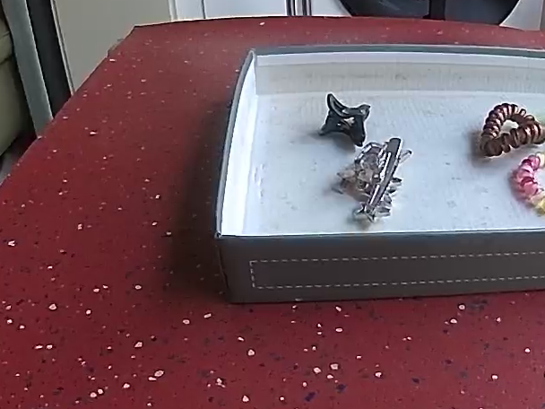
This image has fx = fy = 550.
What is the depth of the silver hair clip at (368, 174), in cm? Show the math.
Real span ≈ 3.0 cm
Edges: (345, 166), (398, 186)
Apparent span = sqrt((398 - 345)^2 + (186 - 166)^2) = 57 px
Depth = focal length * real span / apparent span = 550 * 3.0 / 57 = 28.9 cm
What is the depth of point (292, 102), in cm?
37.5
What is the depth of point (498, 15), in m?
1.246
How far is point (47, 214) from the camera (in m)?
0.300
